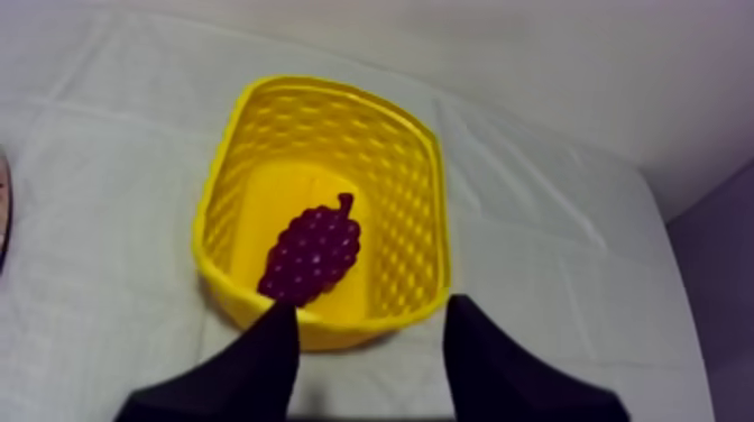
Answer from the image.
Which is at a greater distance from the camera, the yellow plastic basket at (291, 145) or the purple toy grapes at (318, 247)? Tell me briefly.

The farther one is the yellow plastic basket.

